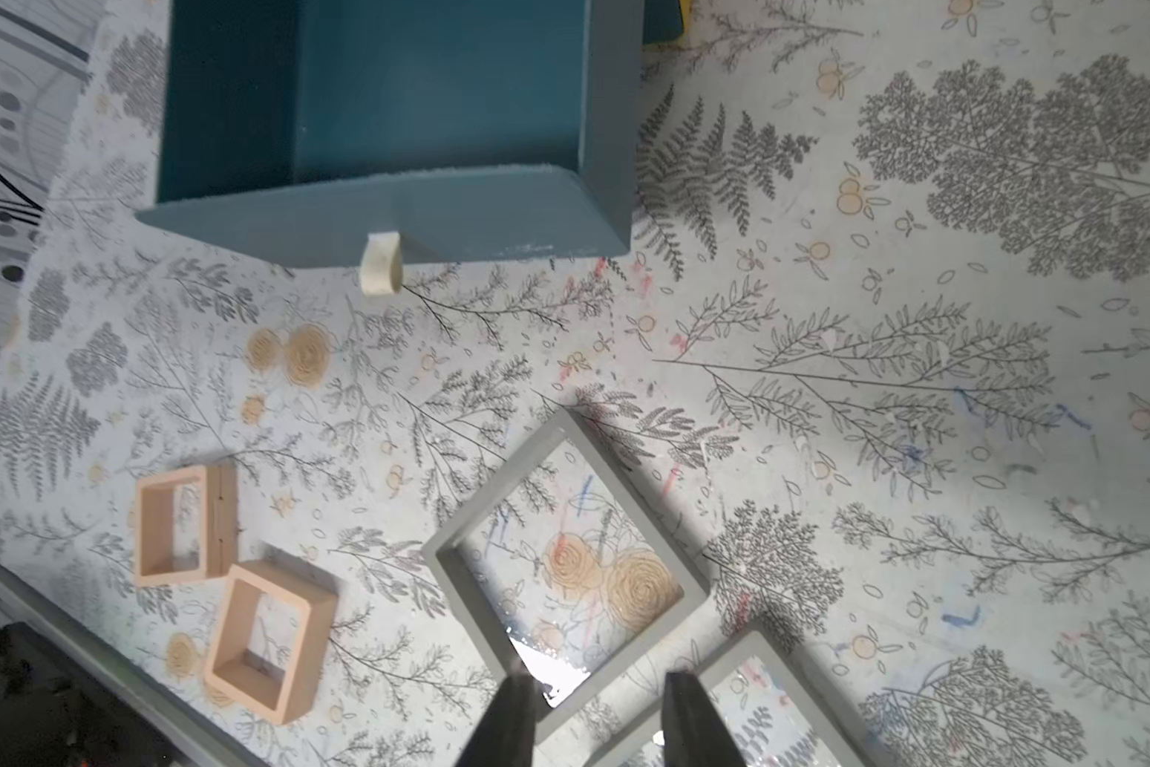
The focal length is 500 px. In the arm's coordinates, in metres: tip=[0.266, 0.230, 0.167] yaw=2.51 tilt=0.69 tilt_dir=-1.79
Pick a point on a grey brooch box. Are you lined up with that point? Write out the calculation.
Grey brooch box: at (562, 436)
Spot straight below the gripper: (695, 588)
Error right in the picture ~ -0.067 m
Error up in the picture ~ 0.066 m
Picture right, in the arm's axes = (cos(yaw), sin(yaw)) = (cos(2.51), sin(2.51)) = (-0.807, 0.590)
Picture up, in the arm's axes = (-sin(yaw), cos(yaw)) = (-0.590, -0.807)
Move = error right * picture right + error up * picture up = -0.067 * (-0.807, 0.590) + 0.066 * (-0.590, -0.807) = (0.015, -0.093) m
Goal = tip + move = (0.266, 0.230) + (0.015, -0.093) = (0.281, 0.137) m
Length of the move = sqrt(0.015**2 + (-0.093)**2) = 0.094 m
Lined up (within 0.02 m)? 0.094 >= 0.02, so no
